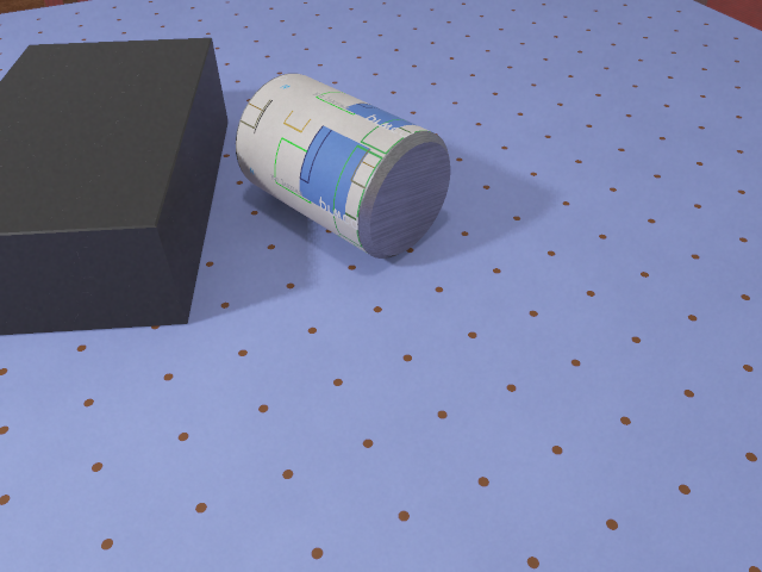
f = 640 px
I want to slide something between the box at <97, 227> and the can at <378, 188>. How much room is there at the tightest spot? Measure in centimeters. 2
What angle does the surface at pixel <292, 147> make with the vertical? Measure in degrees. 36
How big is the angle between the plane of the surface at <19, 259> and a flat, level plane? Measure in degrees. 90
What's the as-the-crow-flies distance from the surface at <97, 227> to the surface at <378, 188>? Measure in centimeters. 13
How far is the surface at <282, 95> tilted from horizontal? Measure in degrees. 17
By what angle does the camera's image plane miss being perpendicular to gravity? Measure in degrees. 47
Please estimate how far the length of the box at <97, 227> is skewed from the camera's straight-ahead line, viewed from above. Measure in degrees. 4
